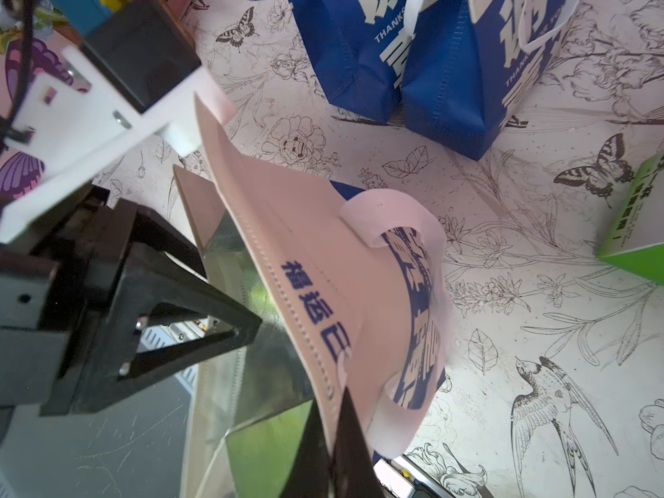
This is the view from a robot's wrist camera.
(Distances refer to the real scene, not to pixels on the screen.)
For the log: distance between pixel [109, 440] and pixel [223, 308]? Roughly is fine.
That's roughly 528 mm.

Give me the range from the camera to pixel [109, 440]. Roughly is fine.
Depth: 463 mm.

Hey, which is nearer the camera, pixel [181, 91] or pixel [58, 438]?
Pixel [181, 91] is closest.

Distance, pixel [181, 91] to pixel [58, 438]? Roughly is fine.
Around 674 mm.

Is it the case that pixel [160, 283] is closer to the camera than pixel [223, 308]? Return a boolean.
true

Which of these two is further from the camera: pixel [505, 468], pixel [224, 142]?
I'd go with pixel [505, 468].

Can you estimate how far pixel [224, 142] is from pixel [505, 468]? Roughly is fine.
I'd say 430 mm.

